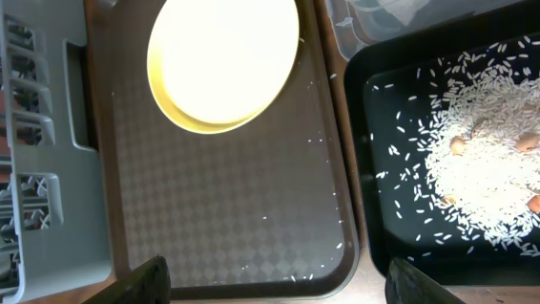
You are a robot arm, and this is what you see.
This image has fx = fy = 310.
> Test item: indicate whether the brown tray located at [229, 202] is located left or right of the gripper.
Left.
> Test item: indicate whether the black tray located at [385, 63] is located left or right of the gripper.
Right.
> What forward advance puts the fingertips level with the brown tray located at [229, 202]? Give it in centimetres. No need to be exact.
21 cm.
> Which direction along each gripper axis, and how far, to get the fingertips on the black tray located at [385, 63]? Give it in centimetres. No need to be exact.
9 cm to the right, 5 cm up, 20 cm forward.
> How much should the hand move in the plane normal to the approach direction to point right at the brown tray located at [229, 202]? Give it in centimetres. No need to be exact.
5 cm to the left, 10 cm down.
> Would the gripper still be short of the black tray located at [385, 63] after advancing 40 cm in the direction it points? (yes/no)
No.
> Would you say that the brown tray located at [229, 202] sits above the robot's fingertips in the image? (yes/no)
Yes.
